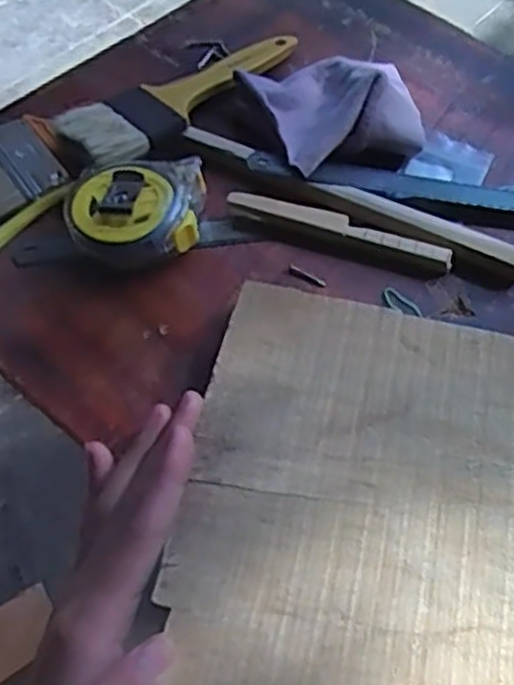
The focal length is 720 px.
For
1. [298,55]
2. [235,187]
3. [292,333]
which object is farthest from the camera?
[298,55]

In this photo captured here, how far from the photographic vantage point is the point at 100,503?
0.358 meters

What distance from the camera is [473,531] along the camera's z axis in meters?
0.312

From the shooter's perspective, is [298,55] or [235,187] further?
[298,55]

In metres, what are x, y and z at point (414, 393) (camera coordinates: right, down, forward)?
(0.079, 0.025, 0.351)

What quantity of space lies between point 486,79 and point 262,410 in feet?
1.012

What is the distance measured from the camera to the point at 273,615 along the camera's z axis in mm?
307

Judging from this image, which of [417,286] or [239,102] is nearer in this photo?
[417,286]

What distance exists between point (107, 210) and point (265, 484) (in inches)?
7.15

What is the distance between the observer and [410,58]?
51.7 centimetres

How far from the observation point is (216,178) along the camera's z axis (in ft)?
1.505

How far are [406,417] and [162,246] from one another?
172 mm

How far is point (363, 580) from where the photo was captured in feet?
1.013

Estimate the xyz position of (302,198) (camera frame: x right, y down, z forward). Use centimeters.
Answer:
(3.0, -8.6, 44.0)

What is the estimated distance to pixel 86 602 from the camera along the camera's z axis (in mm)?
322

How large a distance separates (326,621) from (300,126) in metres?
0.299

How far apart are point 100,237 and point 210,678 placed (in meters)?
0.237

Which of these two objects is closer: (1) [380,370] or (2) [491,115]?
(1) [380,370]

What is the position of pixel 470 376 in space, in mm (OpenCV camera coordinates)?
(108, 17, 353)

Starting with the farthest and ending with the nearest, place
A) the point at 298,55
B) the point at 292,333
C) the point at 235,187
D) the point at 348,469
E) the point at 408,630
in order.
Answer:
the point at 298,55 > the point at 235,187 > the point at 292,333 > the point at 348,469 > the point at 408,630

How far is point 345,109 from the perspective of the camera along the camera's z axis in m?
0.446

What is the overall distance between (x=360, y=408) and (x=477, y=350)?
69 mm

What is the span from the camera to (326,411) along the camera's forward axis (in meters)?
0.352
